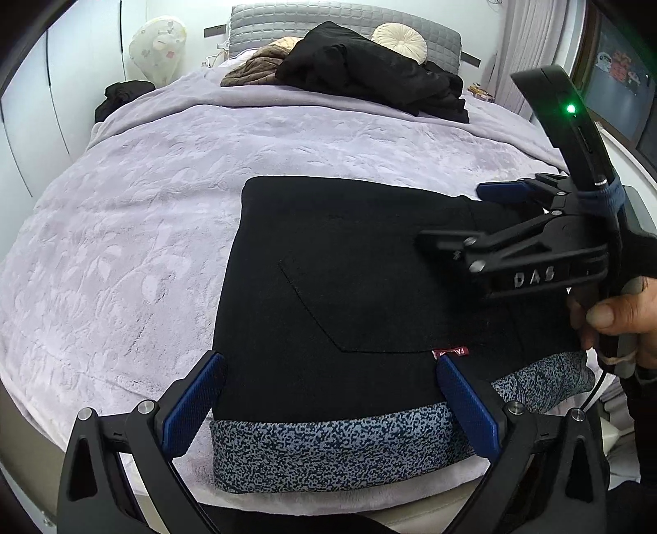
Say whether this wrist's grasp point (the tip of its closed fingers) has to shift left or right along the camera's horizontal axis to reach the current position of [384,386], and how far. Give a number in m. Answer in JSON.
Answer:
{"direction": "right", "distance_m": 0.024}

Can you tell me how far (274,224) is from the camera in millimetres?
155

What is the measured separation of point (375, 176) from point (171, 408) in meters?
0.28

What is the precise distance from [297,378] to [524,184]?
20.4 cm

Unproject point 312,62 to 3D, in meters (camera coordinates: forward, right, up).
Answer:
(0.365, -0.035, 0.426)

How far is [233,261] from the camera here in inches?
5.44

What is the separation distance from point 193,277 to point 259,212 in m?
0.07

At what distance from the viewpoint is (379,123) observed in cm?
36.1

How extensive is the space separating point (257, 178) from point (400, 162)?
215 mm

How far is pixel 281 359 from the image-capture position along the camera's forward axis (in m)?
0.11

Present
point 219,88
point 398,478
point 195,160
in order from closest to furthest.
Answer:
1. point 398,478
2. point 195,160
3. point 219,88

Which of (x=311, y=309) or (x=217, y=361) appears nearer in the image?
(x=217, y=361)

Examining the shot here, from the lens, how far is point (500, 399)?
6.7cm

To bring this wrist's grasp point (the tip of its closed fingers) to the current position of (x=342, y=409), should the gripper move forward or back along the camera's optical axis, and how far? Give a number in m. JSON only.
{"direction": "back", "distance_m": 0.034}

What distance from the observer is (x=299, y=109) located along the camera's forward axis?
0.40 meters

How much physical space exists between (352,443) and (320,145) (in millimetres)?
323

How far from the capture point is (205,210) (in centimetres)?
22.1

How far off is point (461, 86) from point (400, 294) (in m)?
0.71

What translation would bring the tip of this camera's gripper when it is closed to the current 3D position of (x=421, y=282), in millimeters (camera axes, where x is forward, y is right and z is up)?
(5, 51, 32)

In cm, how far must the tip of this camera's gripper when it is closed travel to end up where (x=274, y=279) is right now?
4.5

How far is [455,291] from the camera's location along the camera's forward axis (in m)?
0.13

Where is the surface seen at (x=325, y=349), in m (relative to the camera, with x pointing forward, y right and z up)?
(0.113, -0.002, -0.033)

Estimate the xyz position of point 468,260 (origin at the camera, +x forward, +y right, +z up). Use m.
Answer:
(0.116, 0.071, 0.009)

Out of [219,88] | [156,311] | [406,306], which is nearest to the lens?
[406,306]

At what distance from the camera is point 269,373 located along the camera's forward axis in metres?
0.10

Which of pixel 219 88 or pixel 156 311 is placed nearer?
pixel 156 311

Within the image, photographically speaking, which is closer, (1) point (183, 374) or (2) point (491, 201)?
(1) point (183, 374)
